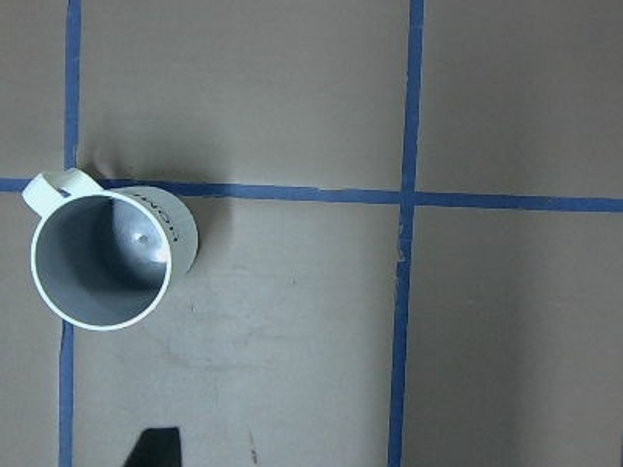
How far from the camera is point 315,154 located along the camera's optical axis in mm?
519

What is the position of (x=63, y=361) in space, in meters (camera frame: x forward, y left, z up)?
(0.546, 0.182, -0.094)

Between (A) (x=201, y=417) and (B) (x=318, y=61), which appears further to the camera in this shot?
(A) (x=201, y=417)

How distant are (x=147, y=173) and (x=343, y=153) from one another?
143mm

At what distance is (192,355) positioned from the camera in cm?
54.2

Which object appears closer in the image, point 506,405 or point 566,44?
point 566,44

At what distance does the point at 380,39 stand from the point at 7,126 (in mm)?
276

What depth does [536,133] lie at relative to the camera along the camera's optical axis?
510mm

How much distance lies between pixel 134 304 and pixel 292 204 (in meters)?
0.128

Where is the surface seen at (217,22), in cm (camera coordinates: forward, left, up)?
(51.0, 6.7, 15.1)

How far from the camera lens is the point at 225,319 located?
1.763ft

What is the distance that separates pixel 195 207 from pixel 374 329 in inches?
6.22

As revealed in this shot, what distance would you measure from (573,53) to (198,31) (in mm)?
269

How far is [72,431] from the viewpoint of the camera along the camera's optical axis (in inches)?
21.73

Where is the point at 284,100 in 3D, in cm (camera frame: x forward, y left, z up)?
(51.6, 2.0, 9.6)

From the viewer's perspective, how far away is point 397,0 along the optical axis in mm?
503

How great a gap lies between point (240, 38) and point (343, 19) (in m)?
0.075

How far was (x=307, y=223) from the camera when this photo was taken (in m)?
0.526

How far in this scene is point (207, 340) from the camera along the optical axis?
21.25 inches

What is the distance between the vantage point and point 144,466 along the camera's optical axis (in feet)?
0.435
